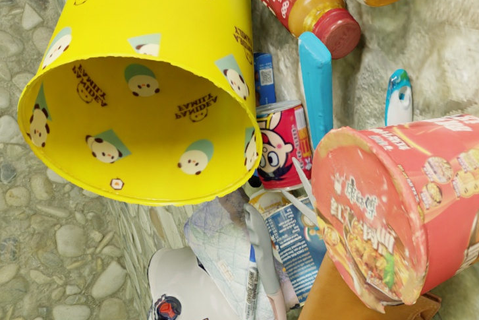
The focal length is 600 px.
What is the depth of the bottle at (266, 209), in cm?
78.2
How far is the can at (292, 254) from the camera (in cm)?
69.2
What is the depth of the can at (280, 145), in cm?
69.5
